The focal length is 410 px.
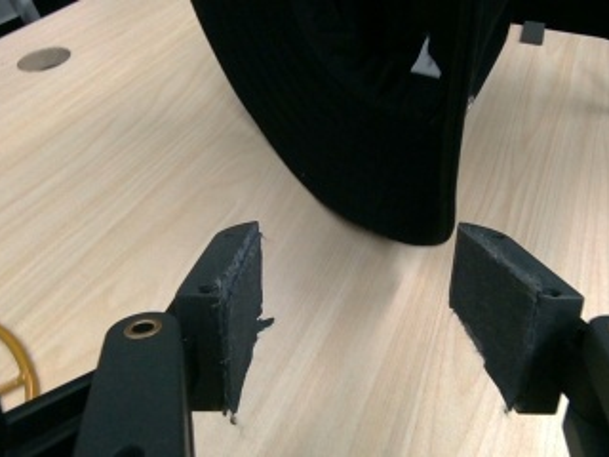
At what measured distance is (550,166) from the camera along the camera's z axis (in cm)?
28.0

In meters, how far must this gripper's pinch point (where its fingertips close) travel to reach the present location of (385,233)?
0.134

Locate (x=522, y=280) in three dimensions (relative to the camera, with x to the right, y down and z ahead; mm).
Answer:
(41, 10, 76)

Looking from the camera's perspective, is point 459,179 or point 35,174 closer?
point 459,179

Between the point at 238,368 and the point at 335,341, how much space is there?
0.423ft

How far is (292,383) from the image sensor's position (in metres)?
0.194

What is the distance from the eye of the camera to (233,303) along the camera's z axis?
0.261 feet

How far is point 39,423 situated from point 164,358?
0.83 inches

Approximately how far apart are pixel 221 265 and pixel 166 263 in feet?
0.564

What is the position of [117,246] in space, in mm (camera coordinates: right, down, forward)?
(-113, 11, 254)

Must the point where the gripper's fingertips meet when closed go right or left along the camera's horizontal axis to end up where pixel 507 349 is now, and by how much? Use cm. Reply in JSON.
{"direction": "right", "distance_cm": 2.6}

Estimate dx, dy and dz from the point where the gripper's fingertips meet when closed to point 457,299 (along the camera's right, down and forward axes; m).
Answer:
(0.027, 0.012, -0.004)

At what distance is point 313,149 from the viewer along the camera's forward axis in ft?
0.881

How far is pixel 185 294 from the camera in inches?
2.94

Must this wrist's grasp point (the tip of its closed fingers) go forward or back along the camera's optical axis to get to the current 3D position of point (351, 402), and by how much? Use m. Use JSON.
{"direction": "forward", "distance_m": 0.074}

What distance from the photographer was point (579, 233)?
0.241 meters

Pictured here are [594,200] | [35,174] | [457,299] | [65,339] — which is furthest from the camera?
[35,174]

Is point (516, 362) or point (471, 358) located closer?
point (516, 362)

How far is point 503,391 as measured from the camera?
81 mm

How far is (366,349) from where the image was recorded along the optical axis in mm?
203

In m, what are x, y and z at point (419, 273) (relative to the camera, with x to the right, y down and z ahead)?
(0.065, 0.025, 0.230)

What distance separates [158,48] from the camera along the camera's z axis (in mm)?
417

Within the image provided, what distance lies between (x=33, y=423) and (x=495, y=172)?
285mm

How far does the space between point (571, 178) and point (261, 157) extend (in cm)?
21.6

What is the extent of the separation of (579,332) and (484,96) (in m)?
0.313

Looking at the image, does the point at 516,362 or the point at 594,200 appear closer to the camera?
the point at 516,362

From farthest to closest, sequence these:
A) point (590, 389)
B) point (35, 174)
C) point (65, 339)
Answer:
point (35, 174) → point (65, 339) → point (590, 389)
